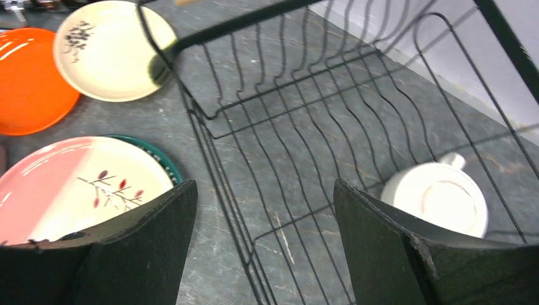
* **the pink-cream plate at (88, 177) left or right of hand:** left
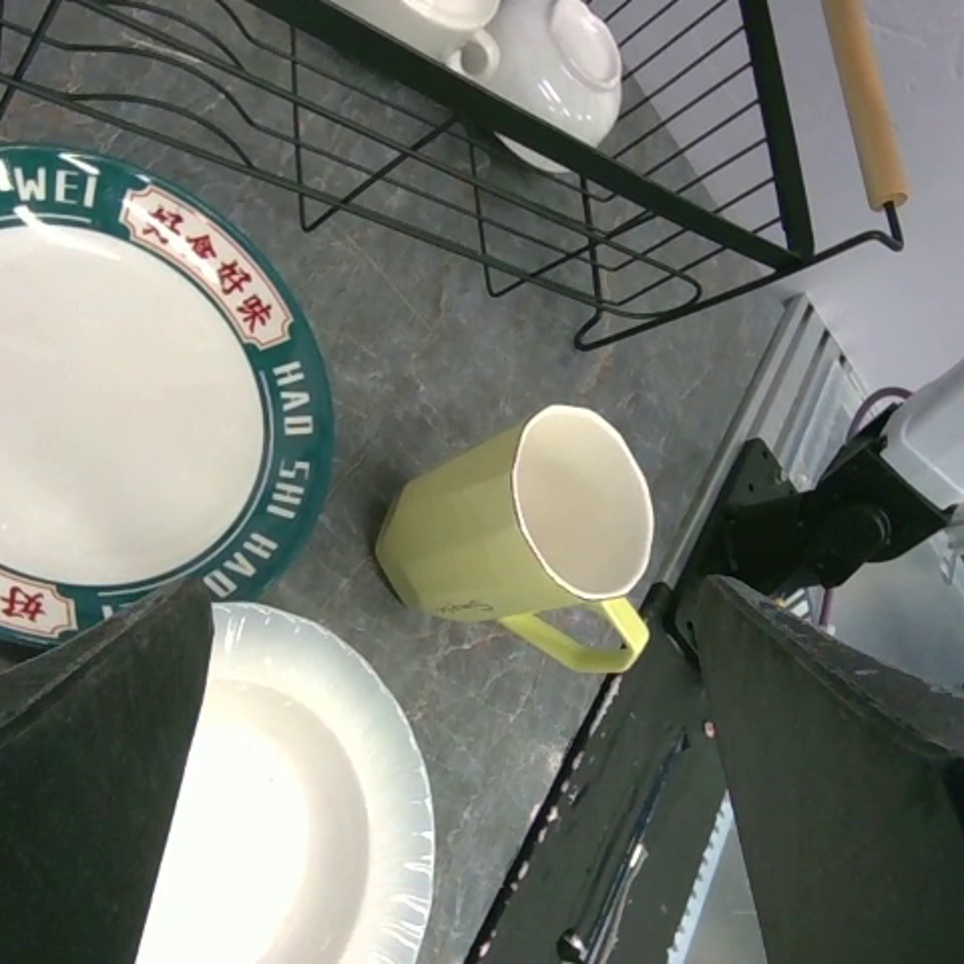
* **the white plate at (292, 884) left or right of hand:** left
